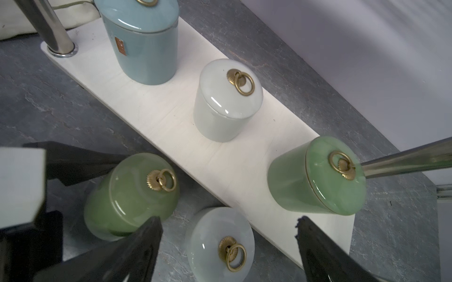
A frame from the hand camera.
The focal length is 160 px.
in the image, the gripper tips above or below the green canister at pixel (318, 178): Below.
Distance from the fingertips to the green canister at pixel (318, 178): 0.111 meters.
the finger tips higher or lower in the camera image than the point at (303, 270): Higher.
